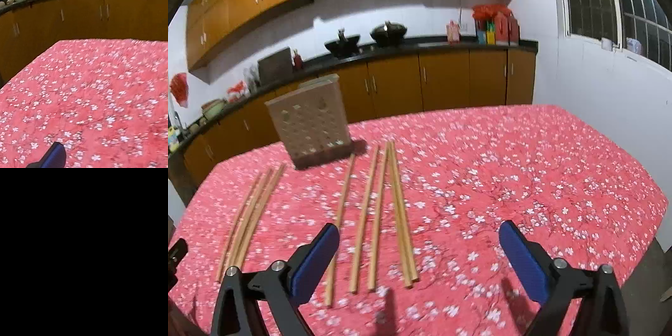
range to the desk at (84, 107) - 288 mm
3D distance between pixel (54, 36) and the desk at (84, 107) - 1589 mm
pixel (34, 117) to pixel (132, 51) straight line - 277 mm
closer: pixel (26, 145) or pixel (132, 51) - pixel (26, 145)
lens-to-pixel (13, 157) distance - 230 mm
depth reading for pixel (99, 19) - 1491 mm
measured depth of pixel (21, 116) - 302 mm
